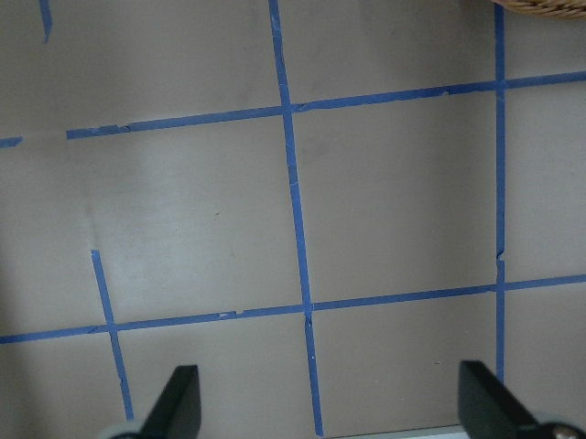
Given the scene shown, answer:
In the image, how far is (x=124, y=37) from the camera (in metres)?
0.455

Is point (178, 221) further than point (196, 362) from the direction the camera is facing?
No

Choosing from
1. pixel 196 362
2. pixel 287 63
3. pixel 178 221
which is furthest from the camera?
pixel 196 362

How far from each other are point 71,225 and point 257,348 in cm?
26.9

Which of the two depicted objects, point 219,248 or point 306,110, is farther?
point 219,248

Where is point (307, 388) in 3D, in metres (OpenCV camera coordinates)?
(0.016, 0.218, 0.550)

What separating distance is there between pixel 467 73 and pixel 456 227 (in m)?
0.173

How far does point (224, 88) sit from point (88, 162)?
178 mm

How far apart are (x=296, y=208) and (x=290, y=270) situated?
7.6 cm

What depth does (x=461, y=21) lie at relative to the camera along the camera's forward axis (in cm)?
45.2

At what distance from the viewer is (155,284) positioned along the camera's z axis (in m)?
0.519

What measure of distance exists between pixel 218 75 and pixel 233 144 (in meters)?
0.076

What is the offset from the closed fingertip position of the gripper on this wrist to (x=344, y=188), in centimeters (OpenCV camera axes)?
(4.6, -9.3, 33.2)

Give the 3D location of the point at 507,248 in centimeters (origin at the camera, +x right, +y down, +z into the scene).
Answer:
(25.4, 3.4, 50.8)

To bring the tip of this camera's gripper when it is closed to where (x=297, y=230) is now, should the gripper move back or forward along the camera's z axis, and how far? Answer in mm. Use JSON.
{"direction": "forward", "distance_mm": 343}

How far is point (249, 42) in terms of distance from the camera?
0.457 m

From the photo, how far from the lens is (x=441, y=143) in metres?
0.481

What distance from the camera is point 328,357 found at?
540mm

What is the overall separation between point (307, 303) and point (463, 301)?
0.192 metres

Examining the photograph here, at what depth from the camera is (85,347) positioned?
538 mm

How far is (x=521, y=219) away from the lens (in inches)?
19.70

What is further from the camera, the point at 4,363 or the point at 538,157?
the point at 4,363

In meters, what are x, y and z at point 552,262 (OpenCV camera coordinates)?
(0.311, 0.051, 0.512)

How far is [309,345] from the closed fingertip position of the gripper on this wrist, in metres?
0.390

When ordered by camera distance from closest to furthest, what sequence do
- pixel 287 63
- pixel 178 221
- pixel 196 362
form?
1. pixel 287 63
2. pixel 178 221
3. pixel 196 362

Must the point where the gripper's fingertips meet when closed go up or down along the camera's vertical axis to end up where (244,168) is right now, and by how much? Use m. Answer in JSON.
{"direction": "up", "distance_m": 0.116}

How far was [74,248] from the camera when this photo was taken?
0.509 metres
